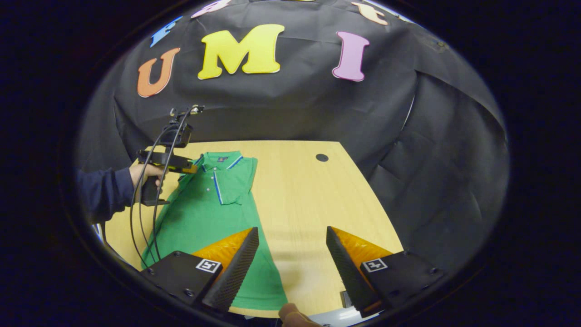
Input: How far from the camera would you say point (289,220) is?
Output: Point (289,220) sits about 34.8 cm away.
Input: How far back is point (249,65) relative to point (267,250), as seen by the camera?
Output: Something like 14.5 cm.
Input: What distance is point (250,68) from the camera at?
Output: Approximately 42.8 cm.
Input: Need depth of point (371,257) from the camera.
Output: Maybe 7.6 cm.
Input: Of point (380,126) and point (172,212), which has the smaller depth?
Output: Pretty sure it's point (172,212).
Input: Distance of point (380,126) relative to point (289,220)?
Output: I get 69.9 cm.
